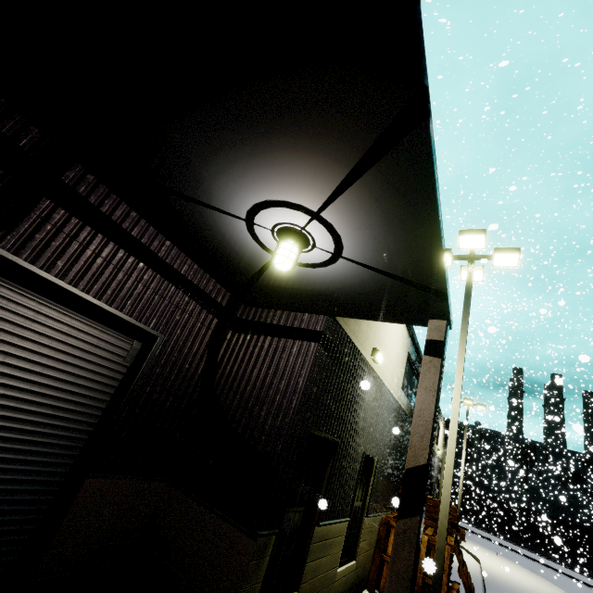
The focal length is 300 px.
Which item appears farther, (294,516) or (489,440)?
(489,440)

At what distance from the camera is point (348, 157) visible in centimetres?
236

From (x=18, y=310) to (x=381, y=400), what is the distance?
8279 millimetres

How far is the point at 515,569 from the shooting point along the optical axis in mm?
20000

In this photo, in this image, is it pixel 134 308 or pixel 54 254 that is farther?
pixel 134 308

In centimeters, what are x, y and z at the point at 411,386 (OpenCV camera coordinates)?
(516, 404, 1326)

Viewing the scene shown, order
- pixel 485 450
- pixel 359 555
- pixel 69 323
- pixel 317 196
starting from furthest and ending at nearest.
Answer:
pixel 485 450, pixel 359 555, pixel 69 323, pixel 317 196

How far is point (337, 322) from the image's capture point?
575 cm

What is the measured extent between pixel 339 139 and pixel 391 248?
1332mm

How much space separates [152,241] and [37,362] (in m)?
2.15

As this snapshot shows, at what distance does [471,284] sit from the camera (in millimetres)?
8984

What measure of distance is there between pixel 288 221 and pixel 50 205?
283 cm

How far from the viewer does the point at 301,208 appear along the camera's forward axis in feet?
10.1

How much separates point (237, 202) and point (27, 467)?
4.20 metres

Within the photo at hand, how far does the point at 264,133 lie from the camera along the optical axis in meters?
2.43

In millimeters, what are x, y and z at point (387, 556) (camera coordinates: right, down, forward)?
(2770, 7889, 9000)

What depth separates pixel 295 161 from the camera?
2570 millimetres

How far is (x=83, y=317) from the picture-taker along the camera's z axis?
4.13 meters

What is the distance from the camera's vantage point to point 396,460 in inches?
428

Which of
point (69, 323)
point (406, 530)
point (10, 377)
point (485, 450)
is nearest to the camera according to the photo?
point (406, 530)

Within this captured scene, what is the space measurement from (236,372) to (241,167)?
3927mm

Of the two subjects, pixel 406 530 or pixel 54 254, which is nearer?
pixel 406 530

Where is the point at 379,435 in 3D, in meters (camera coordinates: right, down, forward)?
(2.45, 4.10, 8.77)
